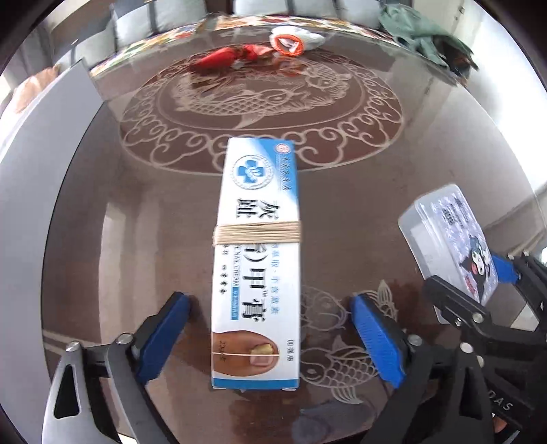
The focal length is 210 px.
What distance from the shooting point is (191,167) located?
8.4 cm

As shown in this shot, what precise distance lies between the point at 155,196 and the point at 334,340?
0.09 m

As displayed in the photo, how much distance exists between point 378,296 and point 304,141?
7.2 cm

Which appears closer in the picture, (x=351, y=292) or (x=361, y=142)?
(x=351, y=292)

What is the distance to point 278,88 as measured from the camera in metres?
0.11

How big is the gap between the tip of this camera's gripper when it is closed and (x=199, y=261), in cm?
7.0

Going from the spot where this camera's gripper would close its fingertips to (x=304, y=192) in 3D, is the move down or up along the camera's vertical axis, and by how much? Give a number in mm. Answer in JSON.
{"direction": "up", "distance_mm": 52}

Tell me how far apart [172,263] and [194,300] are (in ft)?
0.05

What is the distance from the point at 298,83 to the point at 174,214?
0.366 ft

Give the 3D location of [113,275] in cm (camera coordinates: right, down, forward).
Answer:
(-6.2, 1.6, 6.8)

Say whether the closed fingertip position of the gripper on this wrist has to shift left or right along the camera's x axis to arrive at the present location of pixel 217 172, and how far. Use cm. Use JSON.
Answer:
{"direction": "left", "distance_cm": 2.1}

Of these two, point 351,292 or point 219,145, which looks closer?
point 351,292

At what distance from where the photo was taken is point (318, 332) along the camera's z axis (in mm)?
61

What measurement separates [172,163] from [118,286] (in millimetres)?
59

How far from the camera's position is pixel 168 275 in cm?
6.7

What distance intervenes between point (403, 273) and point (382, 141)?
0.219 feet

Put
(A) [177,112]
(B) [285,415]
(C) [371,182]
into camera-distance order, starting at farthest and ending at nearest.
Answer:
(A) [177,112], (C) [371,182], (B) [285,415]

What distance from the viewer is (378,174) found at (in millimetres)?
81

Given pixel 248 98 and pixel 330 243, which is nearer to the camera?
pixel 330 243

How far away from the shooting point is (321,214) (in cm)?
7.5

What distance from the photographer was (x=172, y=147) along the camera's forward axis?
89mm

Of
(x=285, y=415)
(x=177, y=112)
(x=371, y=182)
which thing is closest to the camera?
(x=285, y=415)

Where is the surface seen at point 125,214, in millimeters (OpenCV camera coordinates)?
(-62, -10, 77)

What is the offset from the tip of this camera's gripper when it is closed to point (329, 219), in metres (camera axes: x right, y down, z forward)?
(0.023, -0.041, -0.056)

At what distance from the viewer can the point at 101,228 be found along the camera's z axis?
0.07 m

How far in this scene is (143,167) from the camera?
8.6cm

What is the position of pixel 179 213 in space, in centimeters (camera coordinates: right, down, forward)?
(-3.4, -0.9, 7.6)
